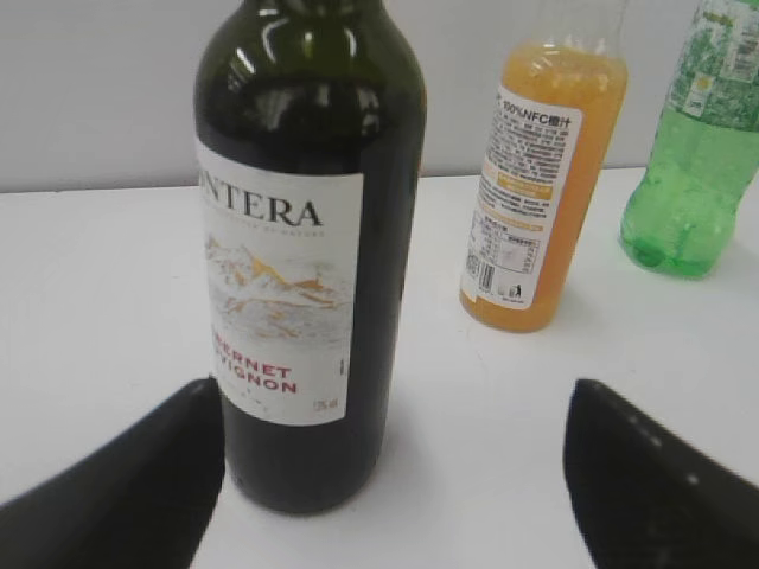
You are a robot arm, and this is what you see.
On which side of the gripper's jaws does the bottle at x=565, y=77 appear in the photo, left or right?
right

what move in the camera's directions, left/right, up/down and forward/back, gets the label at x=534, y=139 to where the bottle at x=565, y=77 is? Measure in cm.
right: 0.9; up: 2.3; back: 1.6

